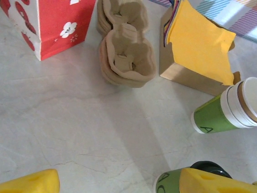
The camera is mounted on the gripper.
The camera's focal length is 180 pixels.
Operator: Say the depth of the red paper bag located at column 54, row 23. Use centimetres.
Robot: 27.8cm
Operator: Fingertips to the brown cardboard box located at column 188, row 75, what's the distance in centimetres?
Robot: 38.9cm
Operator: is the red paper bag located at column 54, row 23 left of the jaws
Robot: yes
